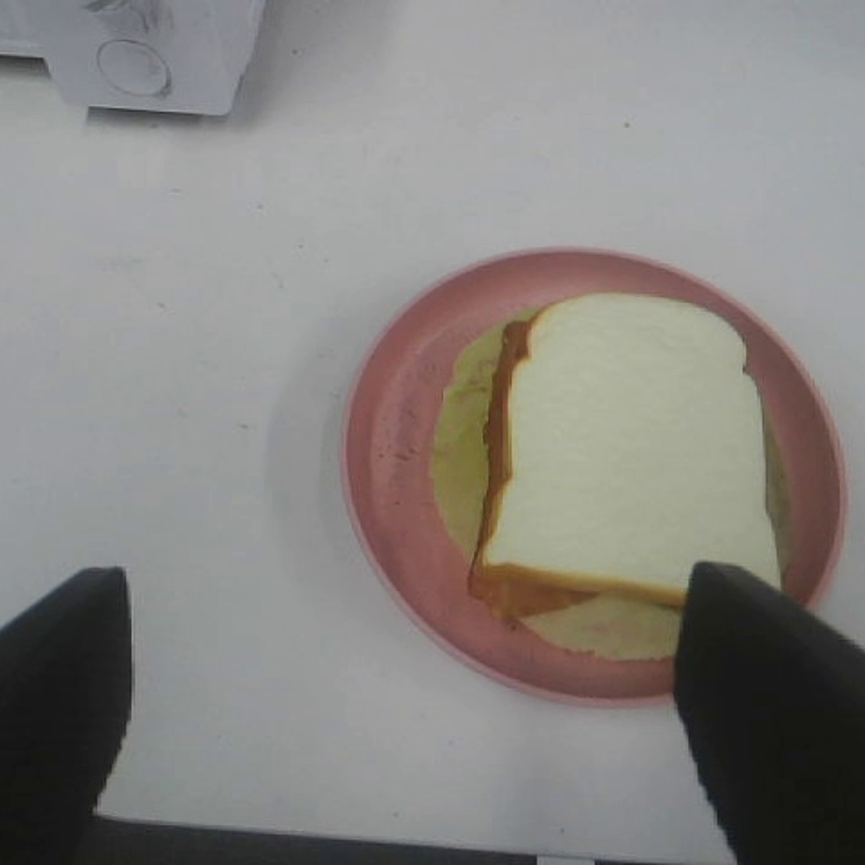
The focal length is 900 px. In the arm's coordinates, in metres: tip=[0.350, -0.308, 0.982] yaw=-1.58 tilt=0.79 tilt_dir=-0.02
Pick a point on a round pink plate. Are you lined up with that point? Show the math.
Round pink plate: at (388, 451)
Going straight down, the gripper lands at: (381, 750)
Offset right in the image ~ 0.002 m
Offset up in the image ~ 0.123 m
Image right, in the arm's axes = (cos(yaw), sin(yaw)) = (cos(-1.58), sin(-1.58)) = (-0.009, -1.000)
Image up, in the arm's axes = (-sin(yaw), cos(yaw)) = (1.000, -0.009)
Move = offset right * image right + offset up * image up = 0.002 * (-0.009, -1.000) + 0.123 * (1.000, -0.009) = (0.123, -0.003) m
Target = tip + move = (0.350, -0.308) + (0.123, -0.003) = (0.473, -0.311) m
Distance to move = sqrt(0.123**2 + (-0.003)**2) = 0.123 m
Lined up (within 0.02 m)? 0.123 >= 0.02, so no
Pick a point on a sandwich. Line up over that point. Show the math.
Sandwich: at (631, 460)
Going straight down, the gripper lands at: (381, 750)
Offset right in the image ~ 0.095 m
Offset up in the image ~ 0.102 m
Image right, in the arm's axes = (cos(yaw), sin(yaw)) = (cos(-1.58), sin(-1.58)) = (-0.009, -1.000)
Image up, in the arm's axes = (-sin(yaw), cos(yaw)) = (1.000, -0.009)
Move = offset right * image right + offset up * image up = 0.095 * (-0.009, -1.000) + 0.102 * (1.000, -0.009) = (0.101, -0.096) m
Target = tip + move = (0.350, -0.308) + (0.101, -0.096) = (0.451, -0.404) m
Distance to move = sqrt(0.101**2 + (-0.096)**2) = 0.139 m
Lined up already (within 0.02 m)? 0.139 >= 0.02, so no
